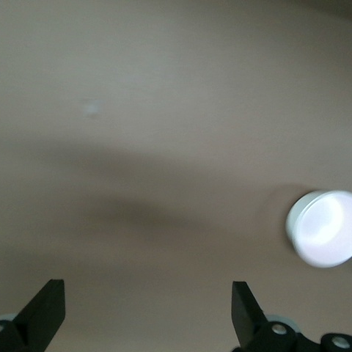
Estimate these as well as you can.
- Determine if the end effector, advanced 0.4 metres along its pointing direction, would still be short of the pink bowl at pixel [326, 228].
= No.
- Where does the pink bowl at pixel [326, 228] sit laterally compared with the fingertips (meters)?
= right by 0.276
